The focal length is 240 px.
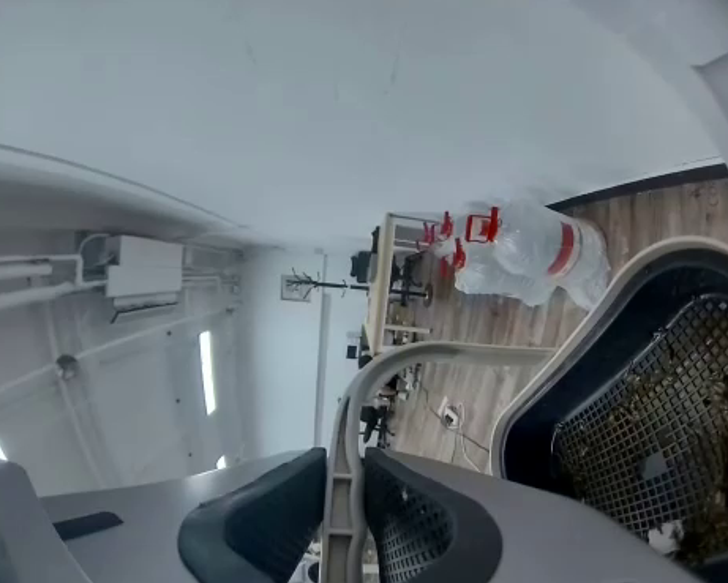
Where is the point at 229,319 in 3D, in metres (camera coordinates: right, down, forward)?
(-2.207, 0.421, 3.545)

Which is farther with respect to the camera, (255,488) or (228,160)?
(228,160)

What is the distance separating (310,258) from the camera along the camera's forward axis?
3.543m

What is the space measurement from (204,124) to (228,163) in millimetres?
303

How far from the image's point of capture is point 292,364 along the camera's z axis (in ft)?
11.344

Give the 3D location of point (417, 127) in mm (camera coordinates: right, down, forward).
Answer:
(146, -434, 582)

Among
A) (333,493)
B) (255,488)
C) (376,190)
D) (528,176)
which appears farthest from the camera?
(376,190)

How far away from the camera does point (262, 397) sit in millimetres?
3455

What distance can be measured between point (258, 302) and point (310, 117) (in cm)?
341.4

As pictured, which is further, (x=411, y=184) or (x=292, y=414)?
(x=292, y=414)

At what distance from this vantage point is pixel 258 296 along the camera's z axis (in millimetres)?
3569

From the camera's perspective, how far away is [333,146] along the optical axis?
0.735 m

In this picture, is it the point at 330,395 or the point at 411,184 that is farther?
the point at 330,395

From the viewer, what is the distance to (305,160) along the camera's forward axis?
847mm

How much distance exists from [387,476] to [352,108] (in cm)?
69.7

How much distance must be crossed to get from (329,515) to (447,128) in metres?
0.747

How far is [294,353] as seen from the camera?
346.9 cm

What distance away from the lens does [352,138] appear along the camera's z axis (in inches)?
26.72

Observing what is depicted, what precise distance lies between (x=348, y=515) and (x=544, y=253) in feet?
3.418

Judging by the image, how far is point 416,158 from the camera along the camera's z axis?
2.488 ft

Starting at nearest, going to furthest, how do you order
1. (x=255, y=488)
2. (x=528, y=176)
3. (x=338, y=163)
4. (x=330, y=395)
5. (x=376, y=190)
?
1. (x=255, y=488)
2. (x=528, y=176)
3. (x=338, y=163)
4. (x=376, y=190)
5. (x=330, y=395)

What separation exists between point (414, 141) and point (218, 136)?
60.9 cm

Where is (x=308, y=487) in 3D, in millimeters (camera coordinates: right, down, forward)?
(-21, 76, 73)
